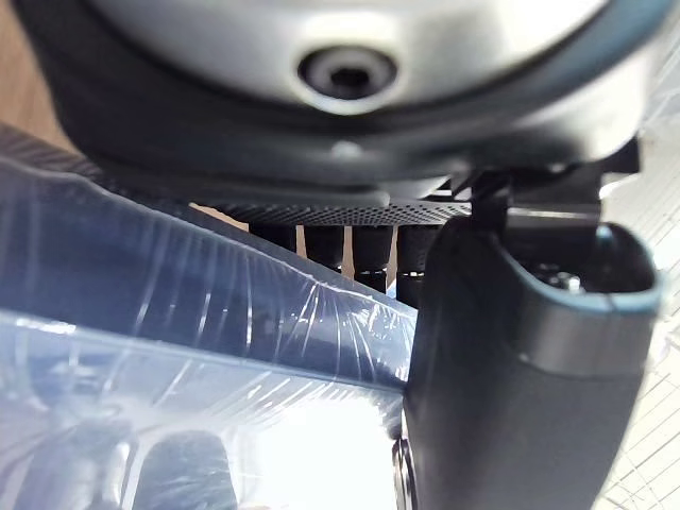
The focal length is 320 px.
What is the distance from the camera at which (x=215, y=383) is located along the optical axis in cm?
7.0

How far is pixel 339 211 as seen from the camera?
0.313ft

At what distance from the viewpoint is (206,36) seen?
37 mm

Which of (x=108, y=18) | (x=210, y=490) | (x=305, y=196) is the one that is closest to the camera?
(x=108, y=18)

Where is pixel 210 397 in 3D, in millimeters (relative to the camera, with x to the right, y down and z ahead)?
(-33, 28, 72)

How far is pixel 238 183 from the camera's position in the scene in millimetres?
55

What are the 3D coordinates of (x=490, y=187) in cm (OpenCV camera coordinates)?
(2.3, -1.5, 5.4)

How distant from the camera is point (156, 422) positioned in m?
0.071

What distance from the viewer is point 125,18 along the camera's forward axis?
37 mm

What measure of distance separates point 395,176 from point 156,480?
0.100 m

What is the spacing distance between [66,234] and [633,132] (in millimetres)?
98

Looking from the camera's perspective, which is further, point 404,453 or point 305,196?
point 404,453

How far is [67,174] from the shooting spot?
0.066 meters

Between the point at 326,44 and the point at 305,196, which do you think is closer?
the point at 326,44

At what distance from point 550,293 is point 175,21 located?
57 millimetres

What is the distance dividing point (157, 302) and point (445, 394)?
6.0 centimetres

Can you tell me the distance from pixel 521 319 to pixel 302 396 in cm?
5.8

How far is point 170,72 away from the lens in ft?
0.136

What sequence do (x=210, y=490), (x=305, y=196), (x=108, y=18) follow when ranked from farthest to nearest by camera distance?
(x=210, y=490) > (x=305, y=196) > (x=108, y=18)

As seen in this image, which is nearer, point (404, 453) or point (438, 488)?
point (438, 488)

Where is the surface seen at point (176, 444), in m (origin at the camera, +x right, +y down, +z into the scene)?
(-0.044, 0.042, 0.078)

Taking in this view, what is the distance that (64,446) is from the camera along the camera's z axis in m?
0.064

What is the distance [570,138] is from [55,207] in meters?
0.091
